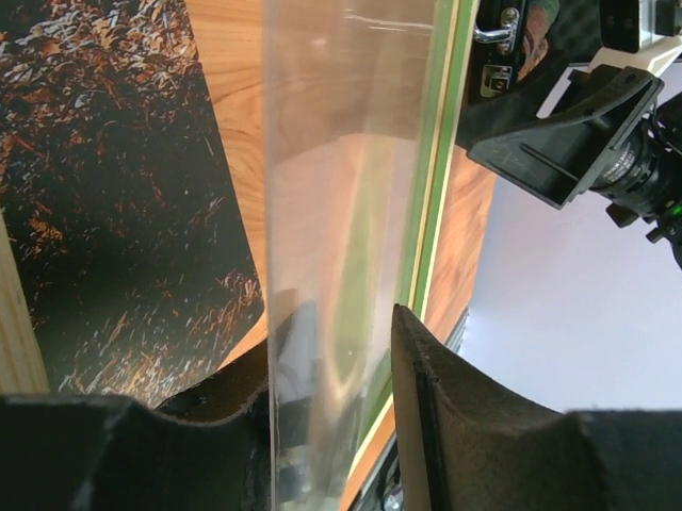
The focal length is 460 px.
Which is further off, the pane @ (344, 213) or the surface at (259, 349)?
The pane @ (344, 213).
